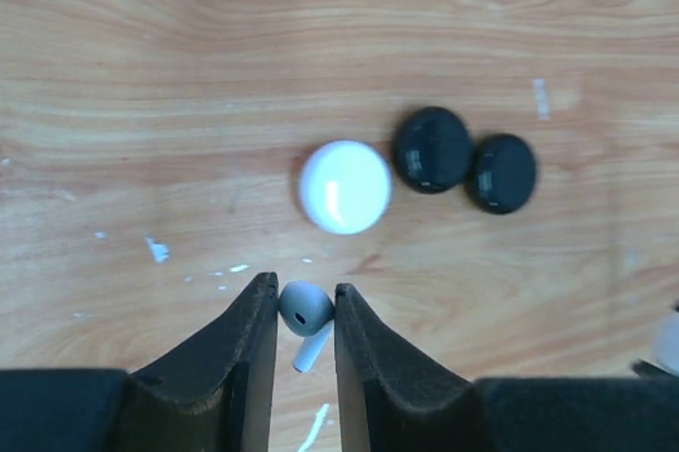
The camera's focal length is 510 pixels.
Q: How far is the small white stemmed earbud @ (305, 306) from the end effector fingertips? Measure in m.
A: Around 0.007 metres to the small white stemmed earbud @ (305, 306).
